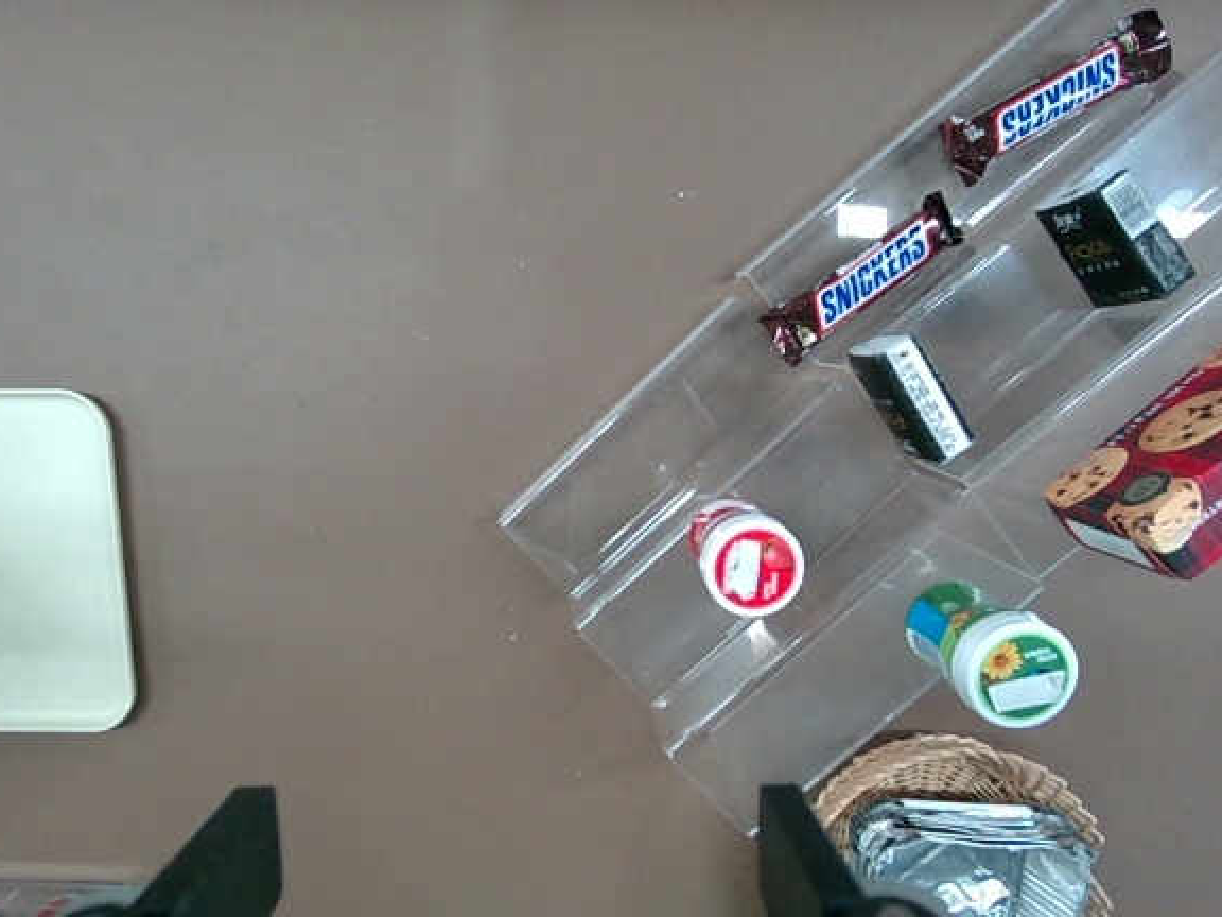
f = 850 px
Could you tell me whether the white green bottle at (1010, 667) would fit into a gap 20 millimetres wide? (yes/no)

No.

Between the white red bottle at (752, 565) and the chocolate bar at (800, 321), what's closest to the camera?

white red bottle

